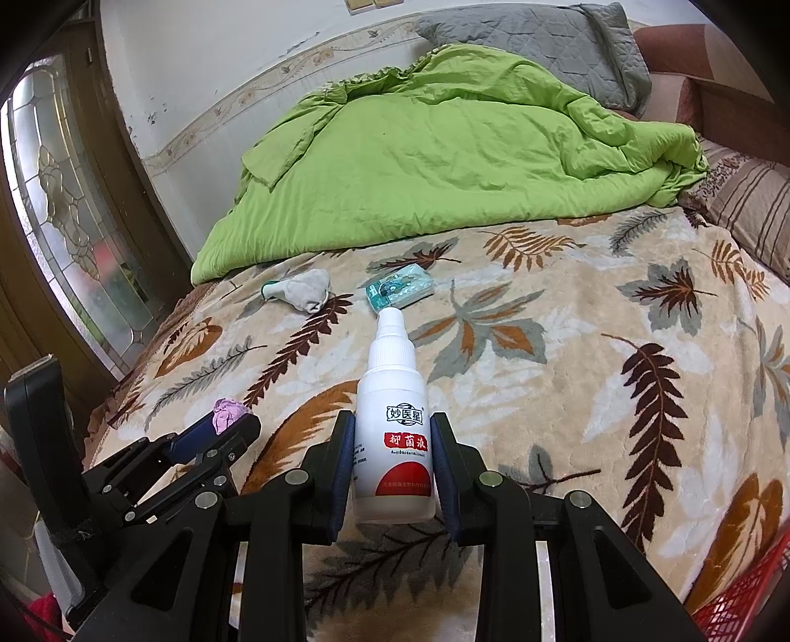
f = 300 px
**Question:** Is the breadth of the bottle smaller than 3 in?
A: Yes B: No
**Answer:** A

**Question:** How long is it, the teal tissue pack?
A: 7.7 in B: 4.9 in C: 3.1 in D: 2.0 in
**Answer:** C

**Question:** Where along the depth axis is the teal tissue pack, counting from the camera?
A: 8.8 in B: 3.6 in C: 13.8 in D: 5.6 in
**Answer:** C

